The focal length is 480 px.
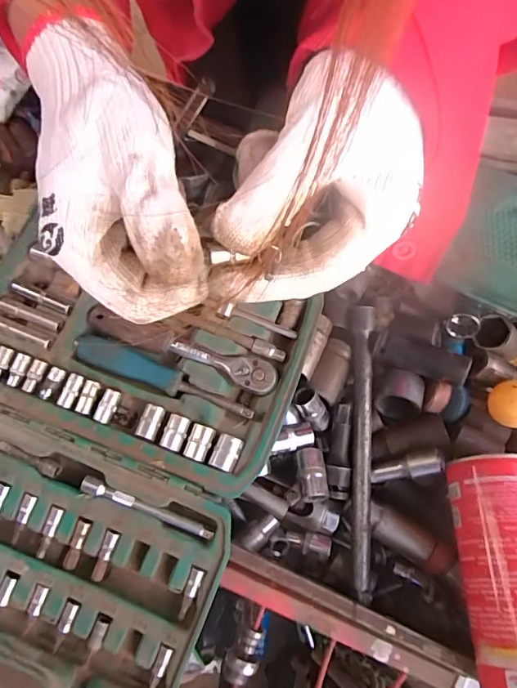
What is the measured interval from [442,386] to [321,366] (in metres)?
0.106

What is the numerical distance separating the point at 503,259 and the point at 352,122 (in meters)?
0.242

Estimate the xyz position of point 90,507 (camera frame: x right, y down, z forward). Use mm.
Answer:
(-120, 117, 345)

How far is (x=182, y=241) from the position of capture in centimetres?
17.7

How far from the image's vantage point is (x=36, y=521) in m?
0.345

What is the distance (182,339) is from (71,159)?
189mm

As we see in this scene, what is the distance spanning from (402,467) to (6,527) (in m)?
0.305

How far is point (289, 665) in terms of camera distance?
1.515 ft

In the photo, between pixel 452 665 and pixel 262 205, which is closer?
pixel 262 205

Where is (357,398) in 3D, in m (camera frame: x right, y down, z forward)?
(0.085, 0.047, 0.420)

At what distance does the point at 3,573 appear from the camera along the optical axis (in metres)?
0.344

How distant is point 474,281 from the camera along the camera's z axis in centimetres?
40.0

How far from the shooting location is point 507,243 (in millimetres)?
386

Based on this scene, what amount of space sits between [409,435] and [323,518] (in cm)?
10.0

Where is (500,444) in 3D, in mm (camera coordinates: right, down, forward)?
(203, 84, 406)

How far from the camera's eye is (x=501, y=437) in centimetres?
41.1

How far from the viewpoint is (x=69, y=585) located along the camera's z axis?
338mm

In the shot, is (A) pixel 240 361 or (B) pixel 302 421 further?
(B) pixel 302 421

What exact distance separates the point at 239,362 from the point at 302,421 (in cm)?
8.4

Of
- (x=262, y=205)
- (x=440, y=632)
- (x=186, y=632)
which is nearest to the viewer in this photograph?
(x=262, y=205)

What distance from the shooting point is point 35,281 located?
0.400m

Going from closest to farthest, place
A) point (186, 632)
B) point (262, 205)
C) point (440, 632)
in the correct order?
point (262, 205)
point (186, 632)
point (440, 632)

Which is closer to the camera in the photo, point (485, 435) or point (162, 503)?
point (162, 503)
